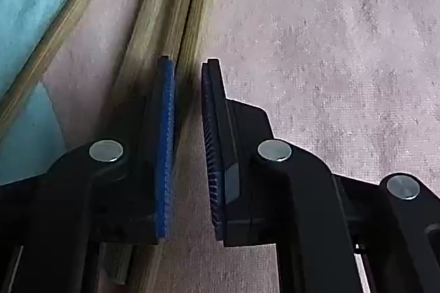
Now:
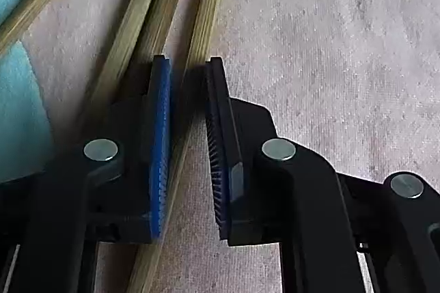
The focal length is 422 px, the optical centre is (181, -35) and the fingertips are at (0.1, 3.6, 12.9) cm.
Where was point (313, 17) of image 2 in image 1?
[315, 26]
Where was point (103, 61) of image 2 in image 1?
[112, 88]
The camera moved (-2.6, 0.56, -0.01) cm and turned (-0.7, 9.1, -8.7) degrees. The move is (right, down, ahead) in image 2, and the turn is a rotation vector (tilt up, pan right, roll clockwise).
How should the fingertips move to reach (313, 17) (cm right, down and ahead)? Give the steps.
Same point in image 1: (315, 26)
Lens distortion: small
Corrected for the turn = (315, 26) rotated by (0.7, -9.1, 8.7) degrees = (234, 33)
Parallax in x = 234 - 313 = -79 px
Pixels from centre = 234 - 181 = 53 px
Depth = (focal length * move right - pixels from centre * move ahead) / parallax = (422 * (-2.6) - 53 * (-0.01)) / (-79) = (-1097.2 - (-0.53)) / (-79) = -1096.67 / (-79) = 13.9 cm
Right of the camera ≈ 4.5 cm
Down from the camera ≈ 1.8 cm
From the fingertips = (right, down, depth) - fingertips = (4.5, 1.8, 13.9) - (0.1, 3.6, 12.9) = (4.4, -1.8, 1.0) cm
Is that point where the fingertips would close? maybe
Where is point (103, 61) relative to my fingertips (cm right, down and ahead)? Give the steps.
Same point in image 1: (112, 88)
Lens distortion: small
Corrected for the turn = (112, 88) rotated by (0.7, -9.1, 8.7) degrees = (23, 70)
Parallax in x = 23 - 103 = -80 px
Pixels from centre = 23 - 181 = -158 px
Depth = (focal length * move right - pixels from centre * move ahead) / parallax = (422 * (-2.6) - (-158) * (-0.01)) / (-80) = (-1097.2 - 1.58) / (-80) = -1098.78 / (-80) = 13.7 cm
Right of the camera = (x - centre x) * depth / focal length = (103 - 181) * 13.7 / 422 = -2.5 cm
Down from the camera = (y - centre y) * depth / focal length = (61 - (-35)) * 13.7 / 422 = 3.1 cm
From the fingertips = (right, down, depth) - fingertips = (-2.5, 3.1, 13.7) - (0.1, 3.6, 12.9) = (-2.6, -0.5, 0.8) cm
Is that point where the fingertips would close? maybe
